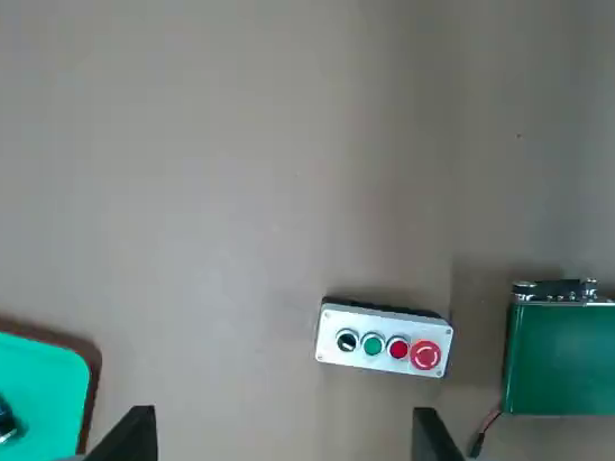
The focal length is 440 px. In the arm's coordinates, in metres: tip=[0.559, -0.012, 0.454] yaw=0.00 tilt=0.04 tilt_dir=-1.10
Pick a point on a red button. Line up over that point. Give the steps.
Red button: at (424, 351)
Where the gripper would land: (303, 256)
Offset right in the image ≈ 0.151 m
Offset up in the image ≈ -0.111 m
Image right, in the arm's axes = (cos(yaw), sin(yaw)) = (cos(0.00), sin(0.00)) = (1.000, 0.000)
Image up, in the arm's axes = (-sin(yaw), cos(yaw)) = (0.000, 1.000)
Move = offset right · image right + offset up · image up = 0.151 · (1.000, 0.000) + (-0.111) · (0.000, 1.000) = (0.151, -0.111) m
New position = tip + move = (0.559, -0.012) + (0.151, -0.111) = (0.710, -0.123) m
Length of the move = √(0.151² + (-0.111)²) = 0.187 m
Lined up before moving (within 0.02 m)? 0.187 ≥ 0.02, so no
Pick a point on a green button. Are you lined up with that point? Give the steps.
Green button: at (372, 344)
Where the gripper would land: (303, 256)
Offset right in the image ≈ 0.086 m
Offset up in the image ≈ -0.104 m
Image right, in the arm's axes = (cos(yaw), sin(yaw)) = (cos(0.00), sin(0.00)) = (1.000, 0.000)
Image up, in the arm's axes = (-sin(yaw), cos(yaw)) = (0.000, 1.000)
Move = offset right · image right + offset up · image up = 0.086 · (1.000, 0.000) + (-0.104) · (0.000, 1.000) = (0.086, -0.104) m
New position = tip + move = (0.559, -0.012) + (0.086, -0.104) = (0.645, -0.116) m
Length of the move = √(0.086² + (-0.104)²) = 0.135 m
Lined up (within 0.02 m)? 0.135 ≥ 0.02, so no
